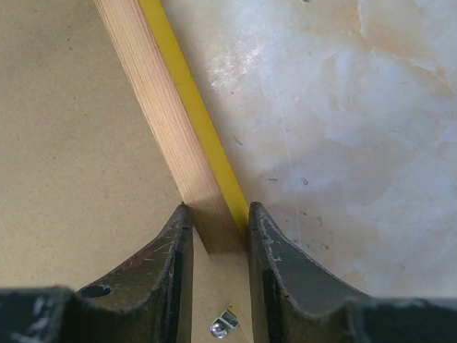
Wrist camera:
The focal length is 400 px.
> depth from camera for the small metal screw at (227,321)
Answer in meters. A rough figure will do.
I'd say 0.16 meters.
